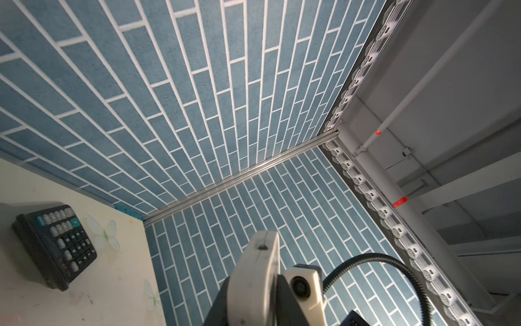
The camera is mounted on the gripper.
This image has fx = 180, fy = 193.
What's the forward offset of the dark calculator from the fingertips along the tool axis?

6.3 inches.

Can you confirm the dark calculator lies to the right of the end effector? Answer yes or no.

No.

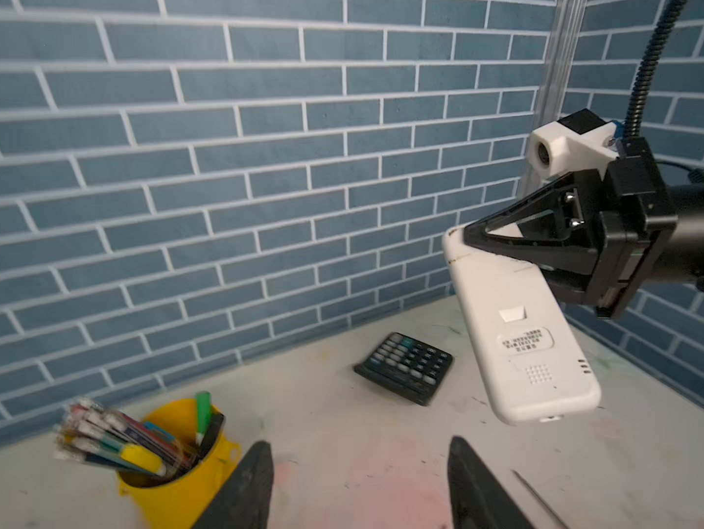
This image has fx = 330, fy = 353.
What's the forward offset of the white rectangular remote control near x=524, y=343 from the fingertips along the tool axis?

3.5 inches.

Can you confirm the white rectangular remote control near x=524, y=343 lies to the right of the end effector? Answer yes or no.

Yes.

